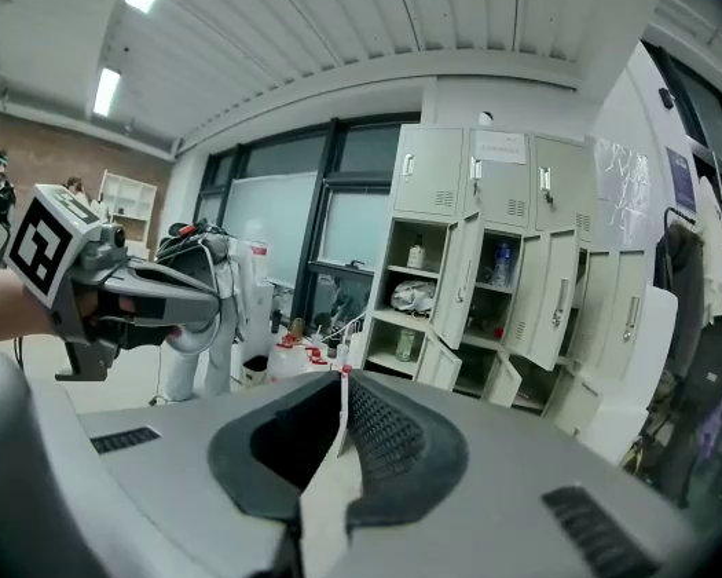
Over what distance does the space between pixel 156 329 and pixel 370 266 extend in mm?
1696

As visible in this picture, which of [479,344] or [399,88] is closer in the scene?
[479,344]

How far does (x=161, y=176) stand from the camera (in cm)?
281.2

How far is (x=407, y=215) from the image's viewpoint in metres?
0.866

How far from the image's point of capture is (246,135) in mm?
2223

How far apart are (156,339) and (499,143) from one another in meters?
1.180

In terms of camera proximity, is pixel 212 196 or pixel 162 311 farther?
pixel 212 196

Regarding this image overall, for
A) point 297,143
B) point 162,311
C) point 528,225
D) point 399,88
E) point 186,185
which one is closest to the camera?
point 162,311

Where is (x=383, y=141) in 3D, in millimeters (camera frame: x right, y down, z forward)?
(236, -1417, 1727)

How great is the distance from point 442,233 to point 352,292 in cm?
116.8

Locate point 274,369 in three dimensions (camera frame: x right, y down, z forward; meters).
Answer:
(-0.645, 0.622, 1.468)

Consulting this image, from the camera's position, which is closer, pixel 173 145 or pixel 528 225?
pixel 528 225

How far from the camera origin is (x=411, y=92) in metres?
1.286

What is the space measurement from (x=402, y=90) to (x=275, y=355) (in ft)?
7.776

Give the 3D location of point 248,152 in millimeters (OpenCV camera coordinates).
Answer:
(-1696, -2063, 2499)

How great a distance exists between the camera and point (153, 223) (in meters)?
2.973

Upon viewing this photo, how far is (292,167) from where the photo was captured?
214.5 cm

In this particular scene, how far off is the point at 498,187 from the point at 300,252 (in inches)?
71.67

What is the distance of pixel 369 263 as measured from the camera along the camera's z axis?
1818mm

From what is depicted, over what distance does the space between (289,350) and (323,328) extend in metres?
0.665

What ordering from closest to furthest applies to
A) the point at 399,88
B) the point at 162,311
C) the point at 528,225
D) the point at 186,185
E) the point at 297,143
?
the point at 162,311 < the point at 528,225 < the point at 399,88 < the point at 297,143 < the point at 186,185

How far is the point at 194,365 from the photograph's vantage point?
111.8 cm

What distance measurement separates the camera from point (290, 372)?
4.674ft
